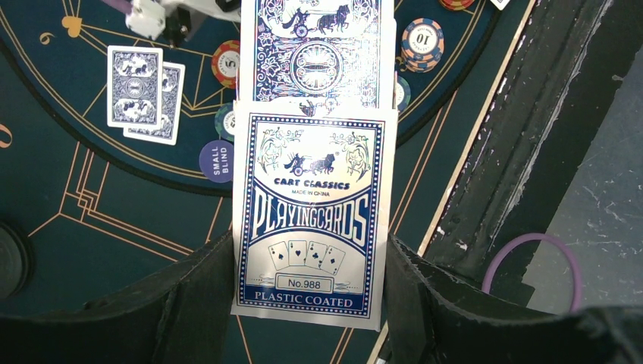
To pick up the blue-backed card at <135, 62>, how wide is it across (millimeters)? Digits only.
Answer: 60
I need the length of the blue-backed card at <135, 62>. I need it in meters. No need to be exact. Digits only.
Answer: 0.09
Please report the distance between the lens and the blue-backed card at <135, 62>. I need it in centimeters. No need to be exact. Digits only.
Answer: 35
